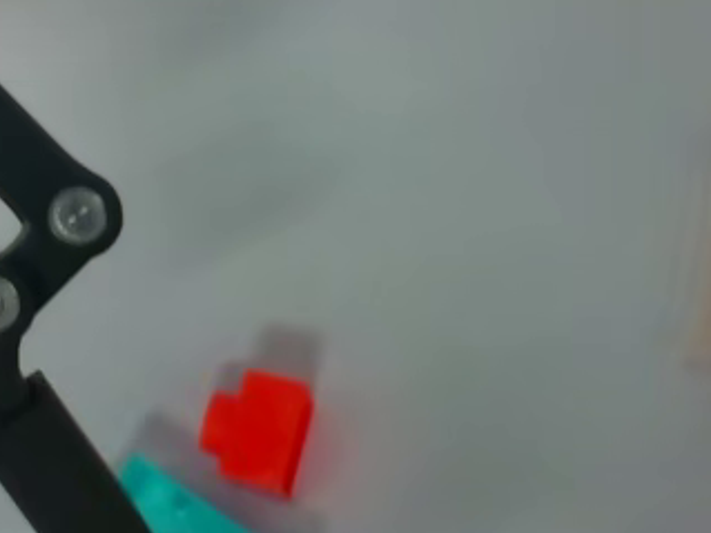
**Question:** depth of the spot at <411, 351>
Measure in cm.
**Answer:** 20.4 cm

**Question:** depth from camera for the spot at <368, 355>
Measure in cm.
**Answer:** 20.4 cm

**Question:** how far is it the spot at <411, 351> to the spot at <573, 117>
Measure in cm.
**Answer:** 4.5 cm

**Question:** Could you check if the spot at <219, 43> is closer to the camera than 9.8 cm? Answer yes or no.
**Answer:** No

